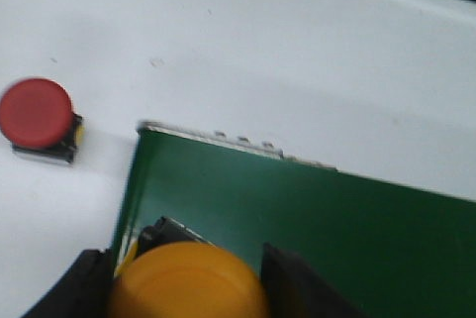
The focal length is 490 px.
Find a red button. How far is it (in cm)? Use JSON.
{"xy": [36, 116], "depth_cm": 25.1}
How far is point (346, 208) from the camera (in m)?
0.272
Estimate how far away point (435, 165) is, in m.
0.358
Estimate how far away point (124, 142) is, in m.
0.331
